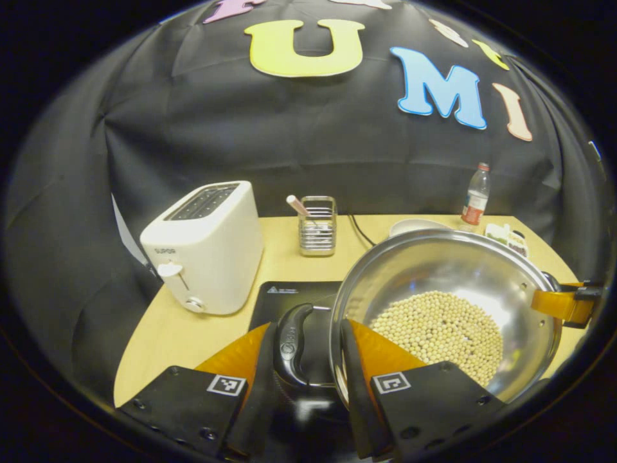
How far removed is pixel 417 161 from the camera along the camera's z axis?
1.701 feet

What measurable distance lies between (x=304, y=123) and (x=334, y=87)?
0.483 ft

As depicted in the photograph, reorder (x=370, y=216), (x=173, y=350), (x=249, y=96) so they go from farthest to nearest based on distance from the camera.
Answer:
(x=370, y=216) > (x=249, y=96) > (x=173, y=350)

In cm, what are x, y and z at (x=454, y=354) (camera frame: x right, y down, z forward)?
(15.9, 14.9, 14.0)

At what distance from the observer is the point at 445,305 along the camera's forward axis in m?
0.20

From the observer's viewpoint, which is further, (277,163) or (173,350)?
(277,163)

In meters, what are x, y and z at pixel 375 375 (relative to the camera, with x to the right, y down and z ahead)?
(0.031, 0.074, 0.068)

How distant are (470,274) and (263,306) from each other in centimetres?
29.0

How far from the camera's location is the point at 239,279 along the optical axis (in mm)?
292

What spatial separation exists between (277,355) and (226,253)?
186 mm

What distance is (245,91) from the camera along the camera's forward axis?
38.5 centimetres

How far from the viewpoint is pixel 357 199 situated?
581mm

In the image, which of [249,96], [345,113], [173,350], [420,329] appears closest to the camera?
[420,329]

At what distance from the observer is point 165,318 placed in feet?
0.85

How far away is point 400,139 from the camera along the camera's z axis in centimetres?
49.0

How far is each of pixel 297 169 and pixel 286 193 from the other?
83 mm

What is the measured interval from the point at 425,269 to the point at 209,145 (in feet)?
1.85

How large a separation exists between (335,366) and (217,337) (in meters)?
0.23

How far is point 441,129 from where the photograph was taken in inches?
18.16

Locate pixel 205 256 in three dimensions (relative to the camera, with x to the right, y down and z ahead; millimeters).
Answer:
(-124, 34, 222)

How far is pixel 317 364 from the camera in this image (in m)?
0.16

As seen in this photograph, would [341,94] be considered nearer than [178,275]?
No

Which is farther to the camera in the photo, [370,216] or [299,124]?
[370,216]
